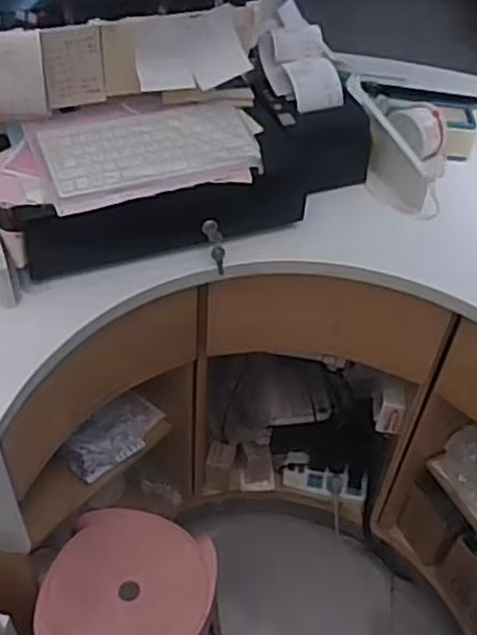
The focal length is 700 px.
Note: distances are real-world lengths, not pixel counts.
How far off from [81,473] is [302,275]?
54.3 centimetres

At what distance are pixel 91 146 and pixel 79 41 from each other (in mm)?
136

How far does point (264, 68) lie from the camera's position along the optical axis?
1.114 metres

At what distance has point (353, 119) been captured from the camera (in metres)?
1.110

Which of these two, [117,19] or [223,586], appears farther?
[223,586]

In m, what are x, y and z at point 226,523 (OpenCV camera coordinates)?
(-0.028, 0.457, 1.549)

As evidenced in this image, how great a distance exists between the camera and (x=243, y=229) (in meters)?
1.021

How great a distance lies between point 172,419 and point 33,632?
19.26 inches

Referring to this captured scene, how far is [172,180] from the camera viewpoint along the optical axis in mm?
957

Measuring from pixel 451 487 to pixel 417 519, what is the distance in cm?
16.1

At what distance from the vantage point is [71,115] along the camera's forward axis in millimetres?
1019

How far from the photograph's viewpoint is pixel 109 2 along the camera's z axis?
0.926 meters

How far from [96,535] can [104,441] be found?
6.79 inches

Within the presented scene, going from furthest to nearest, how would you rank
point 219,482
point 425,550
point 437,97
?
1. point 219,482
2. point 425,550
3. point 437,97

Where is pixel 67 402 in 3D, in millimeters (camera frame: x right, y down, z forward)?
(-246, 122, 1006)

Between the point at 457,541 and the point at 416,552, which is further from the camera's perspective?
the point at 416,552

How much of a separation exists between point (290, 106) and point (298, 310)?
1.058 ft

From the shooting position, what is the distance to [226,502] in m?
1.560

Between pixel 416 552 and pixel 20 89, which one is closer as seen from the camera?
pixel 20 89

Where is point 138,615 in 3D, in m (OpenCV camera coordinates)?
(-0.153, 0.455, 1.066)

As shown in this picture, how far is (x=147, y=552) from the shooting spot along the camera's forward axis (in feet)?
3.730

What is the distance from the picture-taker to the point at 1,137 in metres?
1.030

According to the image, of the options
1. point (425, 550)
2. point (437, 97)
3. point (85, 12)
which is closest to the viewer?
point (85, 12)
